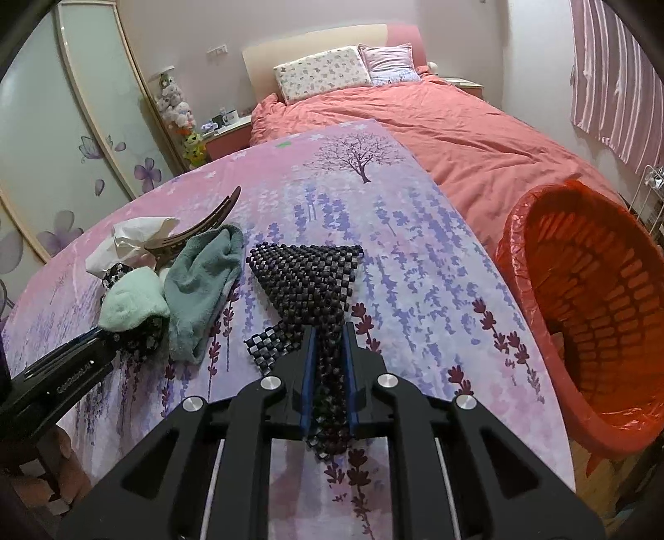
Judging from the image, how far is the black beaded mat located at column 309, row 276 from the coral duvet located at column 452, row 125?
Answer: 114.6cm.
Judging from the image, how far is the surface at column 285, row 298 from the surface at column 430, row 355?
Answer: 8.6cm.
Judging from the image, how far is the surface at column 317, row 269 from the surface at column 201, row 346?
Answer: 8.9cm.
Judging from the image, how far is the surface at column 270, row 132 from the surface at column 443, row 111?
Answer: 90.4cm.
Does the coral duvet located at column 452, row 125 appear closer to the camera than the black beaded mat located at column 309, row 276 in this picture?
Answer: No.
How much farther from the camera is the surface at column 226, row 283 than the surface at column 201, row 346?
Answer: 2.5cm.
